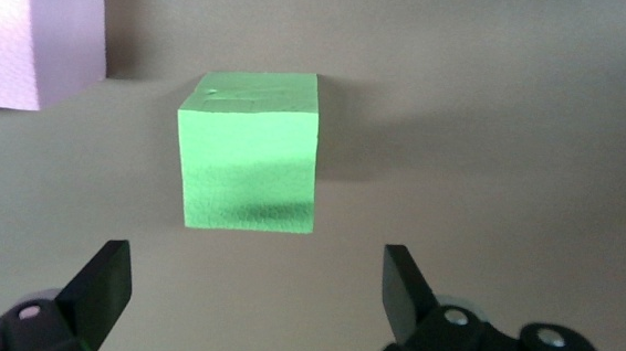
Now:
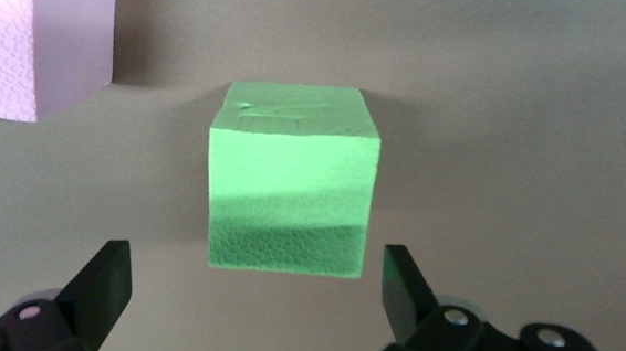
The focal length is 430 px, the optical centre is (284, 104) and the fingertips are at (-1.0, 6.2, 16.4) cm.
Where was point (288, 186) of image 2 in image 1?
[245, 156]
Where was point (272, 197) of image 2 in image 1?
[232, 166]
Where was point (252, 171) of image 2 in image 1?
[215, 145]
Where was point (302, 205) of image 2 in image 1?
[258, 172]
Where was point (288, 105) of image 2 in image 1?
[249, 90]
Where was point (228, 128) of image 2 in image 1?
[193, 109]
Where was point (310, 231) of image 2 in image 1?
[267, 194]
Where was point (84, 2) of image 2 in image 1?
[76, 11]
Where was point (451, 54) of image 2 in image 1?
[396, 40]
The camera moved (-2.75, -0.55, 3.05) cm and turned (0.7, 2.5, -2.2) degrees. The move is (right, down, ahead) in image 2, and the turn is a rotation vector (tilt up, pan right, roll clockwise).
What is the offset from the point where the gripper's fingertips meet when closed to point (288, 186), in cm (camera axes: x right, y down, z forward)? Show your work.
In image 1: (245, 156)
Lens distortion: small
Corrected for the turn = (245, 156) rotated by (-0.7, -2.5, 2.2) degrees = (224, 160)
Shift in x = 224 - 288 = -64 px
Pixels from centre = 224 - 284 = -60 px
Depth = (focal length * move right - pixels from centre * move ahead) / shift = (430 * (-2.75) - (-60) * 3.05) / (-64) = (-1182.5 - (-183)) / (-64) = -999.5 / (-64) = 15.6 cm
Right of the camera = (x - centre x) * depth / focal length = (288 - 284) * 15.6 / 430 = 0.1 cm
Down from the camera = (y - centre y) * depth / focal length = (186 - 104) * 15.6 / 430 = 3.0 cm
From the fingertips = (right, down, depth) - fingertips = (0.1, 3.0, 15.6) - (-1.0, 6.2, 16.4) = (1.1, -3.2, -0.8) cm
Between the fingers? no
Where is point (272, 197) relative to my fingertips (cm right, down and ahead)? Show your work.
In image 1: (232, 166)
Lens distortion: small
Corrected for the turn = (232, 166) rotated by (-0.7, -2.5, 2.2) degrees = (210, 169)
Shift in x = 210 - 272 = -62 px
Pixels from centre = 210 - 284 = -74 px
Depth = (focal length * move right - pixels from centre * move ahead) / shift = (430 * (-2.75) - (-74) * 3.05) / (-62) = (-1182.5 - (-225.7)) / (-62) = -956.8 / (-62) = 15.4 cm
Right of the camera = (x - centre x) * depth / focal length = (272 - 284) * 15.4 / 430 = -0.4 cm
Down from the camera = (y - centre y) * depth / focal length = (197 - 104) * 15.4 / 430 = 3.3 cm
From the fingertips = (right, down, depth) - fingertips = (-0.4, 3.3, 15.4) - (-1.0, 6.2, 16.4) = (0.6, -2.9, -1.0) cm
Between the fingers? no
